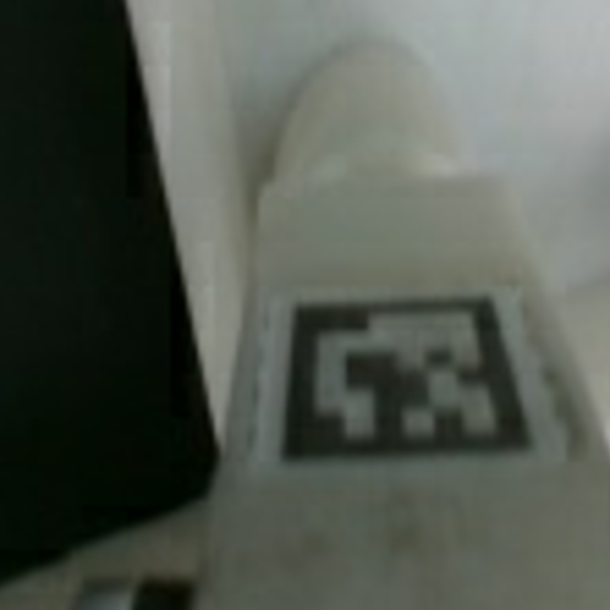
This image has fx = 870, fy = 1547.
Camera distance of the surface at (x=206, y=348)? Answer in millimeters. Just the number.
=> 125
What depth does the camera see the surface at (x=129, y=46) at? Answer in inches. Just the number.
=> 5.6
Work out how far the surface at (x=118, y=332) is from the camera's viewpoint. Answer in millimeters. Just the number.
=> 155
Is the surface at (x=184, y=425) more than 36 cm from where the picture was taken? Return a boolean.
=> false
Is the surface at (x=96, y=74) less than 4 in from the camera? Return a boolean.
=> false
